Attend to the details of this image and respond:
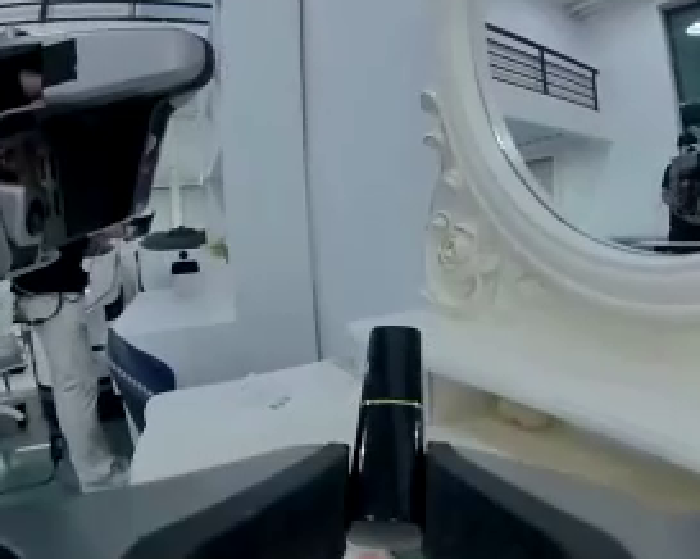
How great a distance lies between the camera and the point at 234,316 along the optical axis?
1136mm

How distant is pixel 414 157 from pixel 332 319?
59.0 centimetres

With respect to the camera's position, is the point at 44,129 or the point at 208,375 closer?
the point at 44,129

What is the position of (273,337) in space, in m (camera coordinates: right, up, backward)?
(-0.231, -0.173, -1.157)

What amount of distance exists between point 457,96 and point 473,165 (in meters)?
0.110

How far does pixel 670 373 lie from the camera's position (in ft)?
0.842

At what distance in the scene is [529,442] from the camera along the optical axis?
1.169ft

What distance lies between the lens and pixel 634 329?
291 millimetres

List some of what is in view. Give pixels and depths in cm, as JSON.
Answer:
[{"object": "tube", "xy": [391, 424], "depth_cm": 10.8}]

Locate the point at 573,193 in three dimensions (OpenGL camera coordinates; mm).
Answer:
(247, 95, -382)

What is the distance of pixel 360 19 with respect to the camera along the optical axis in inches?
29.73

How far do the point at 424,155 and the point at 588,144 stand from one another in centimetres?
29.7

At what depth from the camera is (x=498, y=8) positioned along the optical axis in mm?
426

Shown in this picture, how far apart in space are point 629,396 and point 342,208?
0.795 m

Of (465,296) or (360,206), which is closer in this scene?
(465,296)

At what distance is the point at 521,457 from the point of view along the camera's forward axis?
13.12 inches

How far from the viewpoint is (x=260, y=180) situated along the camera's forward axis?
1101mm

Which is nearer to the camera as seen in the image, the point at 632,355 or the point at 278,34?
the point at 632,355
